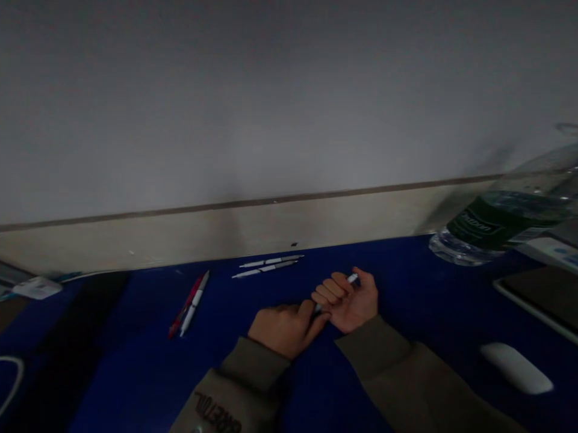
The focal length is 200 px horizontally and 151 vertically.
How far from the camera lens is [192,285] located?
0.367 meters

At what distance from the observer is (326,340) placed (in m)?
0.288

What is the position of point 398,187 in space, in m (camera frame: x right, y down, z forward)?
(0.191, -0.068, 0.373)

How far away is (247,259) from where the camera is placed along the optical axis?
0.429 m

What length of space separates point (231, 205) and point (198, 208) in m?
0.057

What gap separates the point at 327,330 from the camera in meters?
0.298

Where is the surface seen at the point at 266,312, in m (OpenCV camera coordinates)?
(-0.035, 0.192, 0.290)

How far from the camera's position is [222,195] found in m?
0.317

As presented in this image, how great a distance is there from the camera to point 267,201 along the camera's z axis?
33.7 centimetres

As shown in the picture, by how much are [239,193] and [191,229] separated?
13.1cm

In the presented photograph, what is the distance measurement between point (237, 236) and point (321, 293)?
205 mm

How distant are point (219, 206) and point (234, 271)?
19.2cm

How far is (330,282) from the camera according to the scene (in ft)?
1.080

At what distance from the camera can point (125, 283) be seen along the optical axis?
0.372 metres

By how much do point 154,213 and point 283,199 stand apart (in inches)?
8.86

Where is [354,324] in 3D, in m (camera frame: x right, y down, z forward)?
(0.092, 0.206, 0.290)

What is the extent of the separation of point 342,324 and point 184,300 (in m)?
0.275

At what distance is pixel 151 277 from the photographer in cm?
38.5
